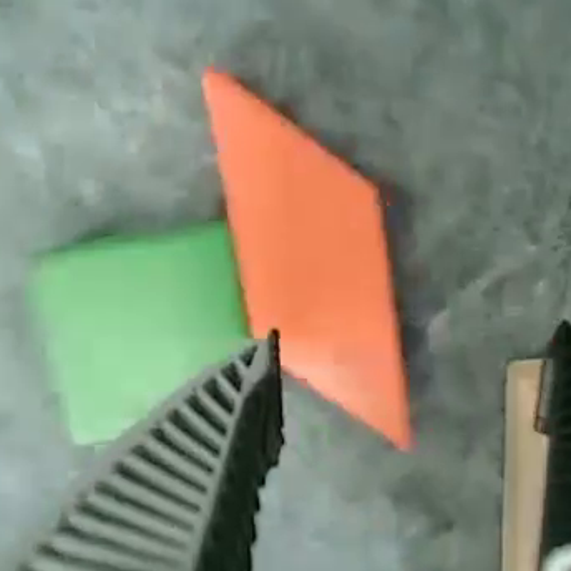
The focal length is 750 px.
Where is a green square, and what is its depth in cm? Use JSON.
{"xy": [136, 324], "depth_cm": 13.3}
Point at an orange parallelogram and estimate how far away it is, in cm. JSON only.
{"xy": [309, 249], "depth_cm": 12.8}
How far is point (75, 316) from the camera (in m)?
0.132
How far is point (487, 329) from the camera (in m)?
0.144
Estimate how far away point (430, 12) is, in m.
0.130
